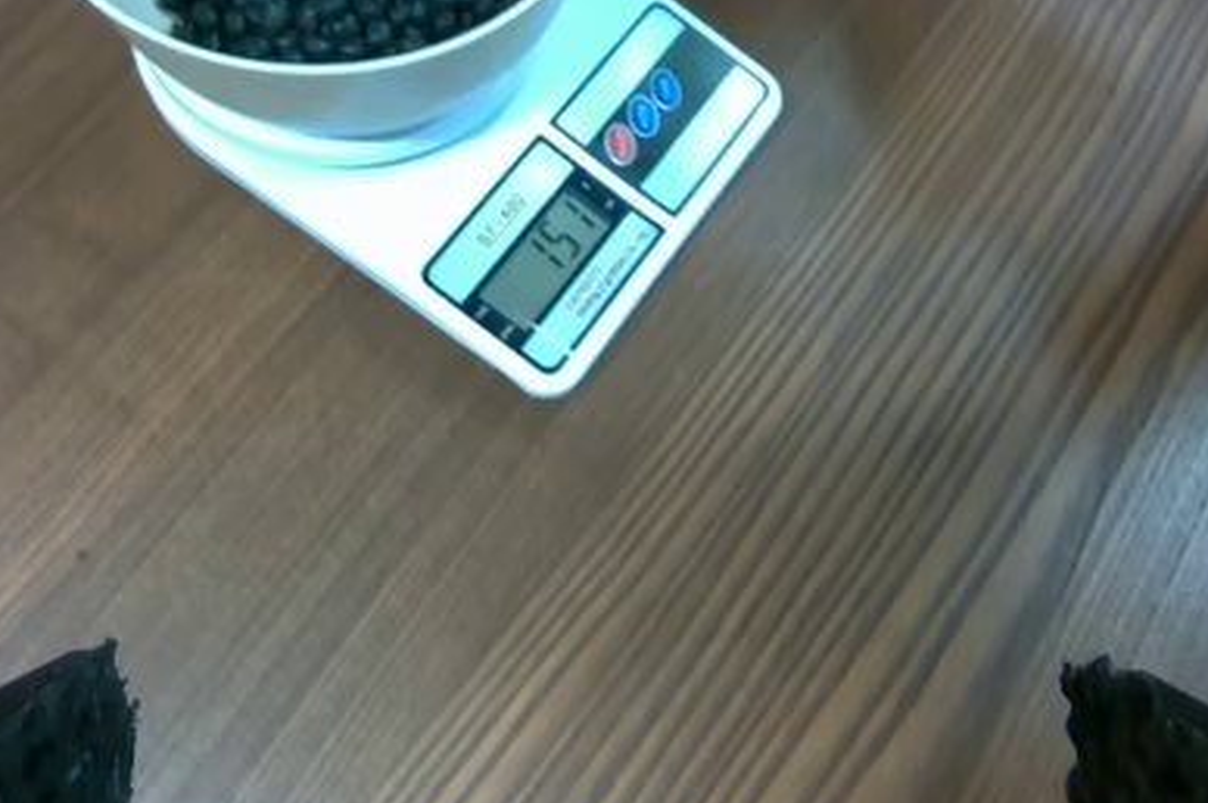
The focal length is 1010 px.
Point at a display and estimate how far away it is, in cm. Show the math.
Pixel: (540, 269)
Endpoints: (502, 314), (590, 205)
Size in the image = √((590 − 502)² + (314 − 205)²) = 140 px
Physical size ≈ 4.9 cm
Depth = focal length × physical size ÷ size in the image = 1010 × 4.9 ÷ 140 = 35.4 cm
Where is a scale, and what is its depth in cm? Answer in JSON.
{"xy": [518, 213], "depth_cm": 34.0}
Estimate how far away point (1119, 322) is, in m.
0.378
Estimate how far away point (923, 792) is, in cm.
31.8
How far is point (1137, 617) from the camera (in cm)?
34.4
